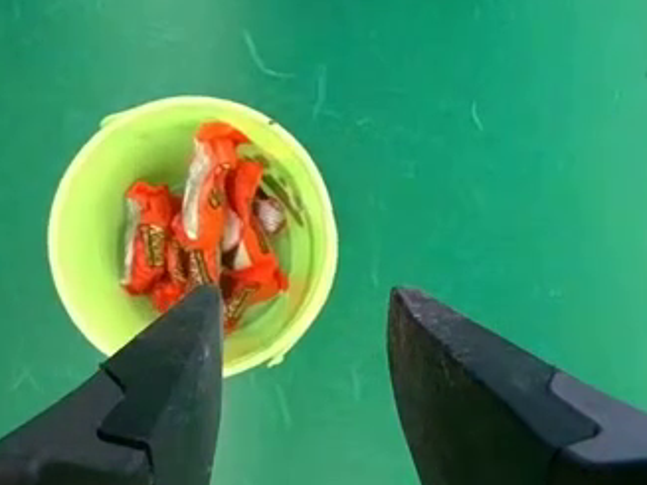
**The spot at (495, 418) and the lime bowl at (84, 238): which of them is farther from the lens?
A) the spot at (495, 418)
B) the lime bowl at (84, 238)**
B)

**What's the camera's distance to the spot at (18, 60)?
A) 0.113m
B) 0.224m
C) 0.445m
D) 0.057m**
C)

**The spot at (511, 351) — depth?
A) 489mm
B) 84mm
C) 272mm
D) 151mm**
B)

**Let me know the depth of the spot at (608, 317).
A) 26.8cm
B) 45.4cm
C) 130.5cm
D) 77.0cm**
B)

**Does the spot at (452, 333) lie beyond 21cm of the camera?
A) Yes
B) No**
B)

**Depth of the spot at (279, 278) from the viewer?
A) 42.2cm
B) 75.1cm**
A)

